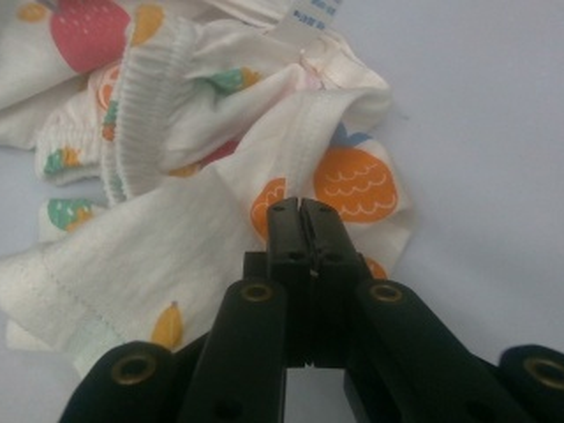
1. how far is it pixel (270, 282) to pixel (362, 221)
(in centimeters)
About 4.8 centimeters.
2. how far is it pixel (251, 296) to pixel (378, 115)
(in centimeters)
About 8.8 centimeters.
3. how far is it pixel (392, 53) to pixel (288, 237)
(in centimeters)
About 13.2 centimeters.
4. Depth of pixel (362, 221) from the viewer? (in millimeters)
About 114 millimeters.
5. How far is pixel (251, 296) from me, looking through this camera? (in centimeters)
About 7.1 centimeters.
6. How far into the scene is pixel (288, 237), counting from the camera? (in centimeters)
About 8.4 centimeters.
